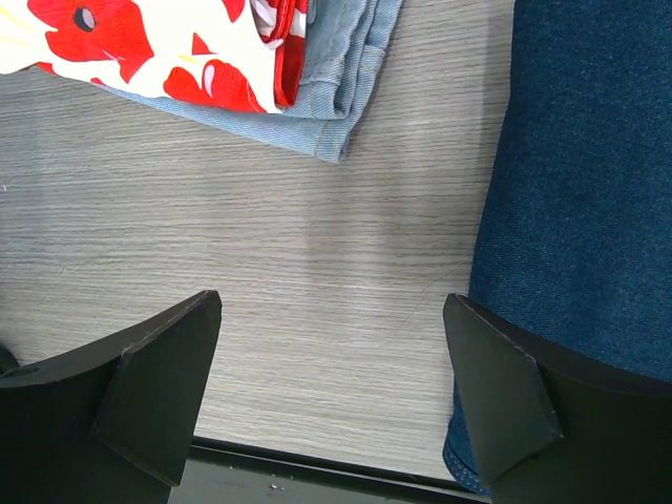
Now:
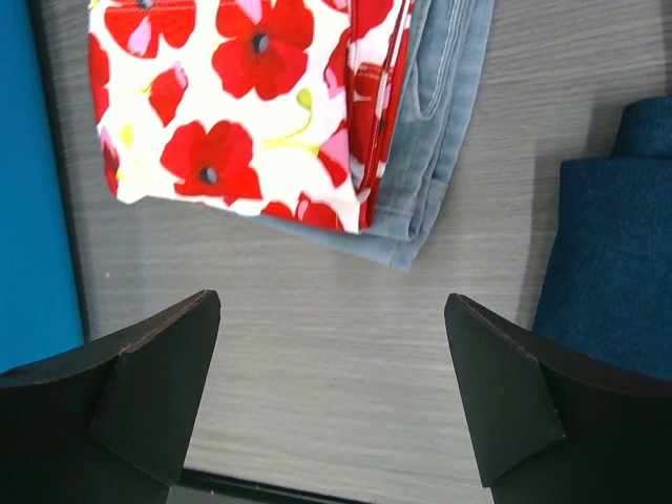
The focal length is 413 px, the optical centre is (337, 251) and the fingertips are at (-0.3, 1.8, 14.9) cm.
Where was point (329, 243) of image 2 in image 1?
[246, 131]
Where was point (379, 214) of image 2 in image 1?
[302, 89]
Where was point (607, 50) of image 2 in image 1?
out of view
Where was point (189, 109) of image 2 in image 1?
out of view
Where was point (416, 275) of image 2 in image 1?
[348, 173]
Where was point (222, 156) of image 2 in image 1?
out of view
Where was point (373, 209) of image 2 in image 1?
[296, 83]
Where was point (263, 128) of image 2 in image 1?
out of view
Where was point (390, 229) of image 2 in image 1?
[313, 103]
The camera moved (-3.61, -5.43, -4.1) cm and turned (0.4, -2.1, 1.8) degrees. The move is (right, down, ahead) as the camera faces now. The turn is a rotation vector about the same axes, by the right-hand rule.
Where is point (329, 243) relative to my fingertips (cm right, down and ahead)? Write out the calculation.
Match in image 1: (246, 131)
Lens distortion: small
With the camera's turn undone = (246, 131) rotated by (-0.4, 2.1, -1.8) degrees = (258, 138)
Parallax in y = 138 − 243 = -105 px
Pixels from centre = 138 − 251 = -113 px
Depth = (focal length × move down − pixels from centre × move ahead) / parallax = (413 × (-5.43) − (-113) × (-4.1)) / (-105) = (-2242.59 − 463.3) / (-105) = -2705.89 / (-105) = 25.8 cm
Right of the camera = (x − centre x) × depth / focal length = (329 − 337) × 25.8 / 413 = -0.5 cm
Down from the camera = (y − centre y) × depth / focal length = (243 − 251) × 25.8 / 413 = -0.5 cm
Offset = (right, down, depth) − fingertips = (-0.5, -0.5, 25.8) − (-0.3, 1.8, 14.9) = (-0.2, -2.3, 10.9) cm
Would the fingertips close on that exact spot? no
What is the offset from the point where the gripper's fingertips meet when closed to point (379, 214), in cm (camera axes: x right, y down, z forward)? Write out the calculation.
Match in image 1: (302, 89)
Lens distortion: small
With the camera's turn undone = (302, 89) rotated by (-0.4, 2.1, -1.8) degrees = (312, 94)
Parallax in y = 94 − 214 = -120 px
Pixels from centre = 94 − 251 = -157 px
Depth = (focal length × move down − pixels from centre × move ahead) / parallax = (413 × (-5.43) − (-157) × (-4.1)) / (-120) = (-2242.59 − 643.7) / (-120) = -2886.29 / (-120) = 24.1 cm
Right of the camera = (x − centre x) × depth / focal length = (379 − 337) × 24.1 / 413 = 2.5 cm
Down from the camera = (y − centre y) × depth / focal length = (214 − 251) × 24.1 / 413 = -2.2 cm
Offset = (right, down, depth) − fingertips = (2.5, -2.2, 24.1) − (-0.3, 1.8, 14.9) = (2.8, -4.0, 9.2) cm
Would the fingertips close on that exact spot? no
